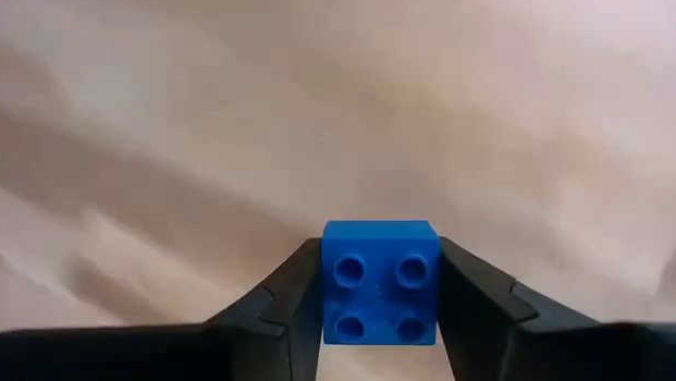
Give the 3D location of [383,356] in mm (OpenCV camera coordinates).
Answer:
(21, 75, 159)

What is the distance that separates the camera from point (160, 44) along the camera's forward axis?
176 millimetres

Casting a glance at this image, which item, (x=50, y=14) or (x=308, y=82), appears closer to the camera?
(x=308, y=82)

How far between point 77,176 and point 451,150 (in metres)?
0.186

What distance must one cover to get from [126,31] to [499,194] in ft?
0.641

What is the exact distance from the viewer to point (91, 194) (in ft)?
0.598

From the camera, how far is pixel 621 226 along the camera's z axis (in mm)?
143

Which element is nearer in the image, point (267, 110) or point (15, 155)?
point (267, 110)

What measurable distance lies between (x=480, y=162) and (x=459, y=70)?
0.041 meters

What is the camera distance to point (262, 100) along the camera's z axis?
0.167 metres

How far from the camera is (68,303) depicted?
0.606 feet

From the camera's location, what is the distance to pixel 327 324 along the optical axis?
0.093 m

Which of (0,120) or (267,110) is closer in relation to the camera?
(267,110)

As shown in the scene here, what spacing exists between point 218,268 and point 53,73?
133mm

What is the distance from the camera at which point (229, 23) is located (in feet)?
0.557

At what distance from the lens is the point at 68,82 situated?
0.184m

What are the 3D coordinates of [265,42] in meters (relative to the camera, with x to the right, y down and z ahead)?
(-0.034, -0.069, 0.167)

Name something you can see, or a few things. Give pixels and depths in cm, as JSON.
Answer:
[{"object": "blue block", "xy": [380, 281], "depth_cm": 9.1}]
